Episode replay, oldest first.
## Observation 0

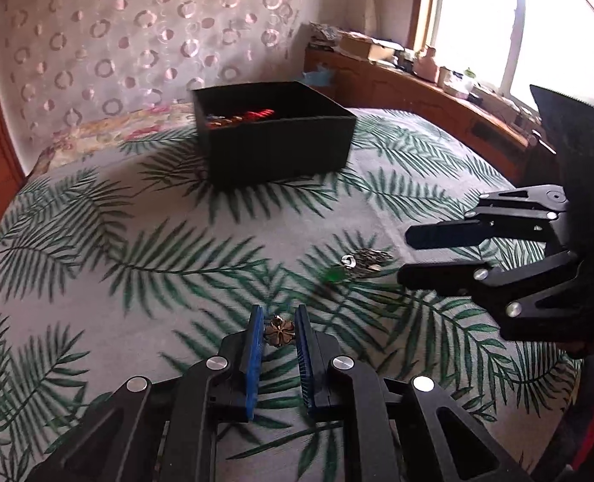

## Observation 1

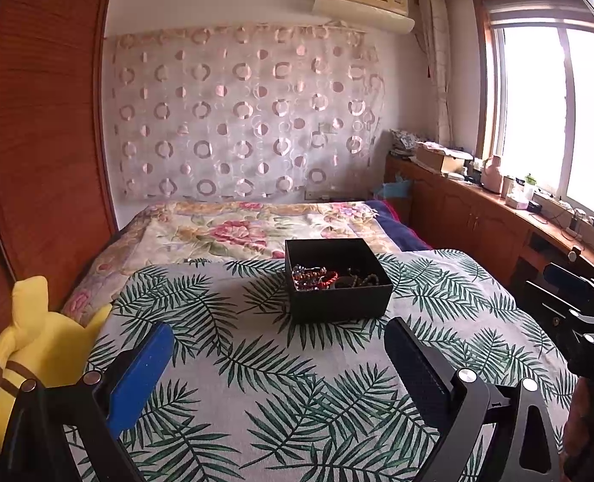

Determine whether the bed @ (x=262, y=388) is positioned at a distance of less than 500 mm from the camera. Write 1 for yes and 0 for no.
1

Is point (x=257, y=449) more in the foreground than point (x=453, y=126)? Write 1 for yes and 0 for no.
1

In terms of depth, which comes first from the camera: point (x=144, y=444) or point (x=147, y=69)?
point (x=144, y=444)

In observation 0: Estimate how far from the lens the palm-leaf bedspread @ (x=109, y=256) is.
approx. 149 mm

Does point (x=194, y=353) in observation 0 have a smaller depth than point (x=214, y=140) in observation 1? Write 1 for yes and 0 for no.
1

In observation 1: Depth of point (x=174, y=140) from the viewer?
approx. 1822 mm

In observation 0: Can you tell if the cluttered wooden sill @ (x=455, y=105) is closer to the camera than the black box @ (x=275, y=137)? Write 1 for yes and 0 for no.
0

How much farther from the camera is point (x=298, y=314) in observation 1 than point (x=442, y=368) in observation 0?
190 mm

